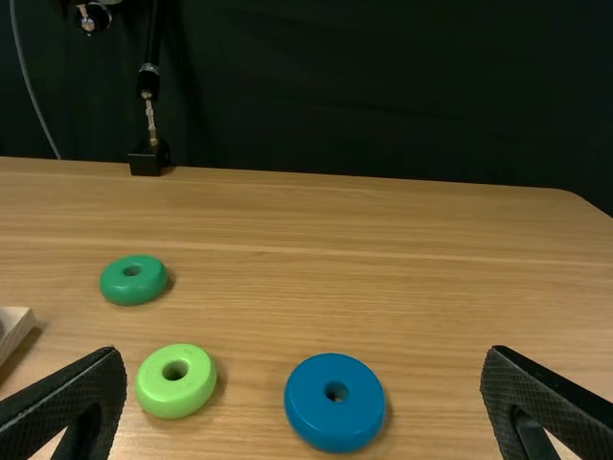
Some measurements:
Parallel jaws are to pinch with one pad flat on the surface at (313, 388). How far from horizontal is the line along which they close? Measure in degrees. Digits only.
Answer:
90
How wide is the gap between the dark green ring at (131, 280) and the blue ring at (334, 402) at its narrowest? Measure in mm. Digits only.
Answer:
151
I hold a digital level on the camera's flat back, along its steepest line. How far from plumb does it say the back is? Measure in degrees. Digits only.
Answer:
31
